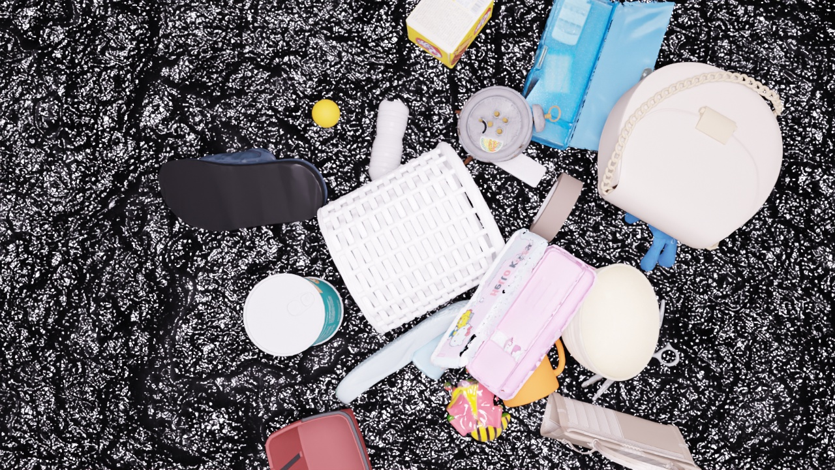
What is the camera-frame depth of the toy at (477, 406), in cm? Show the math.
Edges: (447, 415), (510, 416)
Physical size parallel to the image plane ≈ 8.7 cm
Apparent size = √((510 - 447)² + (416 - 415)²) = 63 px
Focal length ≈ 600 px
Distance from the camera = focal length · physical size / apparent size = 600 · 8.7 / 63 = 82.9 cm
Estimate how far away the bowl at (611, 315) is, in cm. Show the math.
Edges: (643, 273), (591, 371)
Physical size parallel to the image plane ≈ 14.8 cm
Apparent size = √((643 - 591)² + (371 - 273)²) = 111 px
Distance from the camera = focal length · physical size / apparent size = 600 · 14.8 / 111 = 80.0 cm
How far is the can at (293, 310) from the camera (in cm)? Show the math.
Edges: (243, 314), (343, 314)
Physical size parallel to the image plane ≈ 13.4 cm
Apparent size = 343 - 243 = 100 px
Distance from the camera = focal length · physical size / apparent size = 600 · 13.4 / 100 = 80.4 cm
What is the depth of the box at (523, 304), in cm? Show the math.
Edges: (564, 249), (476, 380)
Physical size parallel to the image plane ≈ 19.0 cm
Apparent size = √((564 - 476)² + (380 - 249)²) = 158 px
Distance from the camera = focal length · physical size / apparent size = 600 · 19.0 / 158 = 72.2 cm
